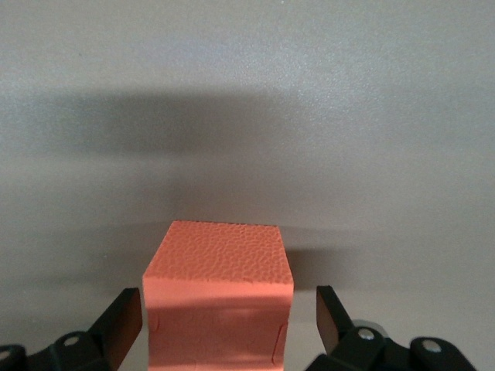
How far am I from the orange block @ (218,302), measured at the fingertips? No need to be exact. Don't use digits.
Four centimetres.
